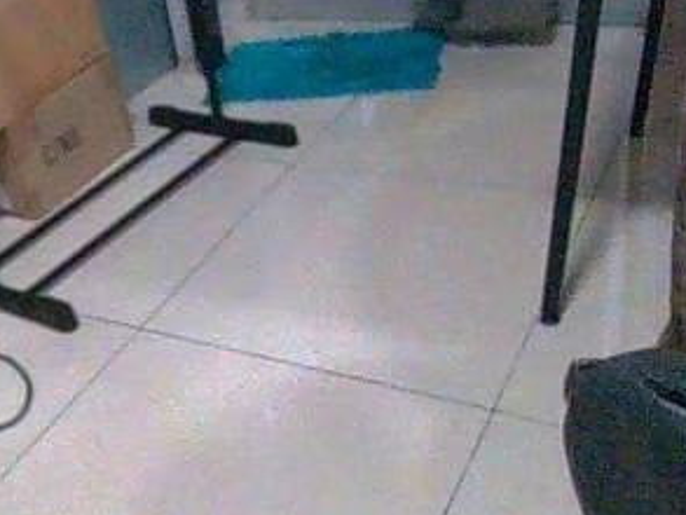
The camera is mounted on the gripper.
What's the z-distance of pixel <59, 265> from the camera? 1.6 meters
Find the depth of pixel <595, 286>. 1.4 meters
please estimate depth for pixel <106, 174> 1.9 meters
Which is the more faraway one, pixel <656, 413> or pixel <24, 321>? pixel <24, 321>
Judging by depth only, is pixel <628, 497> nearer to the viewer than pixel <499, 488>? yes
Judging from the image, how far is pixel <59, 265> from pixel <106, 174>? 0.3 meters
